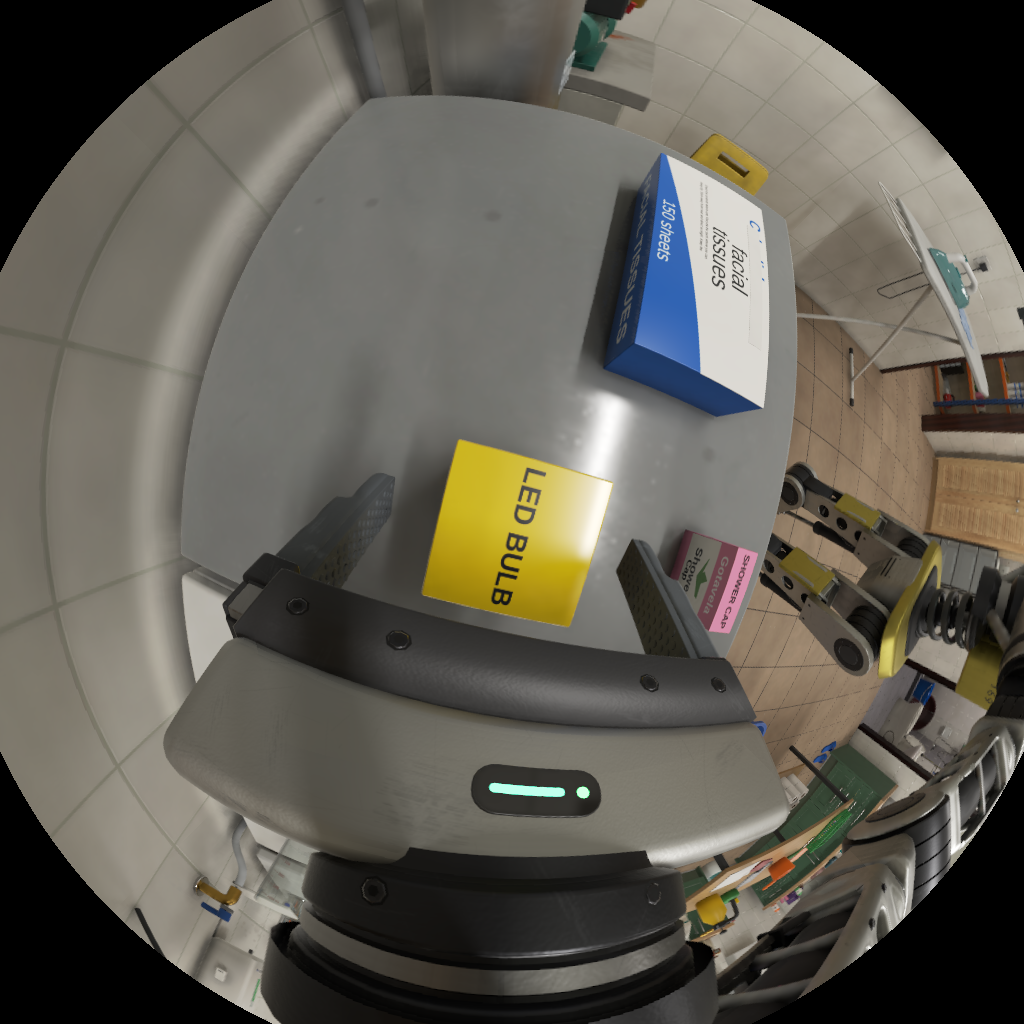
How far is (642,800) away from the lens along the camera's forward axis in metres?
0.04

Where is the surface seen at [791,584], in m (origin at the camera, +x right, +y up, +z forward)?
(0.589, -0.153, 0.537)

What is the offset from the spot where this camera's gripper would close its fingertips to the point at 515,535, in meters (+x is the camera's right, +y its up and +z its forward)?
(0.001, -0.002, -0.023)

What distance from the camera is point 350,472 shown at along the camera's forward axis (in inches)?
9.14

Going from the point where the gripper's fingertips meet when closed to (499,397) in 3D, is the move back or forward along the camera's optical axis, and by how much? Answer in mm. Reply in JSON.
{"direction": "forward", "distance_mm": 81}

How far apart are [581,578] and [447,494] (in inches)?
2.45

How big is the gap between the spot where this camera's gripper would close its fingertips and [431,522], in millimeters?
106

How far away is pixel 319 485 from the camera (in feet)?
0.76

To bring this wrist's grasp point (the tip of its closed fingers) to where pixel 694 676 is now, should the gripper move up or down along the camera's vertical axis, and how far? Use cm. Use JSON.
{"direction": "down", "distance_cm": 3.1}

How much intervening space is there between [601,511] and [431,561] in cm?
6.9

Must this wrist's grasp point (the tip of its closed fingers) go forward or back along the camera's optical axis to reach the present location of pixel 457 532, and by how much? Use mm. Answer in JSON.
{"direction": "back", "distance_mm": 25}

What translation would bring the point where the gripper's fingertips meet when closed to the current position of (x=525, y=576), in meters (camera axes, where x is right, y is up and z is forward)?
(0.005, -0.019, -0.021)

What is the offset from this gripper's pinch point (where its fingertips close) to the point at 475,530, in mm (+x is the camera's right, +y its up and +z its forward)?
(-14, 0, -24)

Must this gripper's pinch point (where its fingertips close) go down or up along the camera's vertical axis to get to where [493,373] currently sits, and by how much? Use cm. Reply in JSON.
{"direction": "up", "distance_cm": 10.6}

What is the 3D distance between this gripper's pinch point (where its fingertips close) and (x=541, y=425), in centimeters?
11.2

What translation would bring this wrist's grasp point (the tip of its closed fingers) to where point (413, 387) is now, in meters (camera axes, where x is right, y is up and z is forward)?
(-0.071, 0.097, 0.075)

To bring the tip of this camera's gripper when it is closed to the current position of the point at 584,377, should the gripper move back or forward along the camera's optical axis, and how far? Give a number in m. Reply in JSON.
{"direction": "forward", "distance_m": 0.083}

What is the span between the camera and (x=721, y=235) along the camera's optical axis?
168 mm

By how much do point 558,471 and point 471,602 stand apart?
2.42 inches

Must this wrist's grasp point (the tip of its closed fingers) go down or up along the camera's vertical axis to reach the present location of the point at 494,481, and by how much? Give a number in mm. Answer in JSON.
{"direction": "up", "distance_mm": 18}
